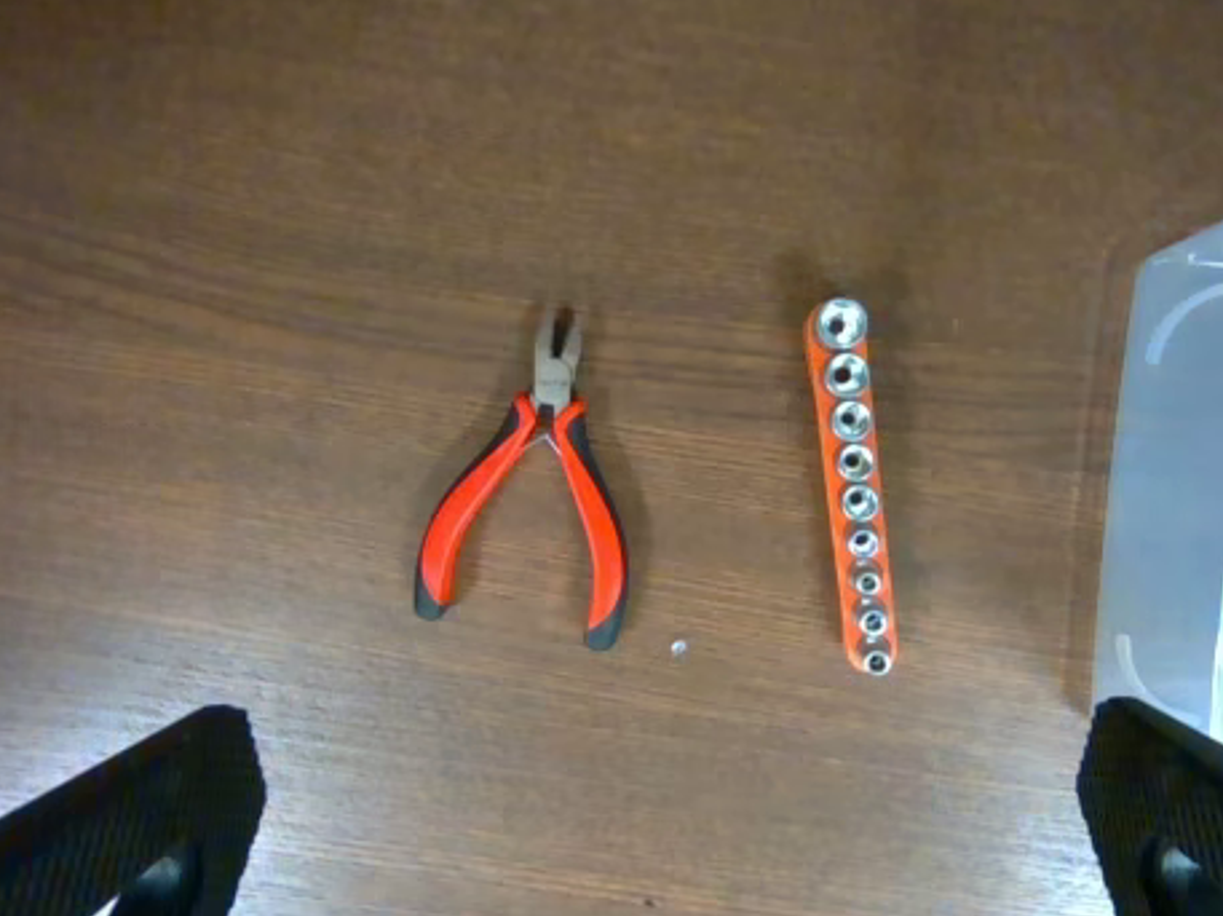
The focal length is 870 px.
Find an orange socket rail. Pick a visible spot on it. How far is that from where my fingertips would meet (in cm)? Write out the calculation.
Where the fingertips would meet: at (668, 749), depth ≈ 9.5 cm
Orange socket rail: at (838, 360), depth ≈ 26.9 cm
Forward = object depth − fingertip depth = 26.9 − 9.5 = 17.4 cm
Right of the fingertips ≈ 5.1 cm
Down from the fingertips ≈ -5.9 cm
Total distance = √(forward² + right² + down²) = √(17.4² + 5.1² + (-5.9)²) = 19.1 cm
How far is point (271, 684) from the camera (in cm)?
30.3
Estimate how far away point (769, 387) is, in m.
0.291
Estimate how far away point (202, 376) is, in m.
0.299
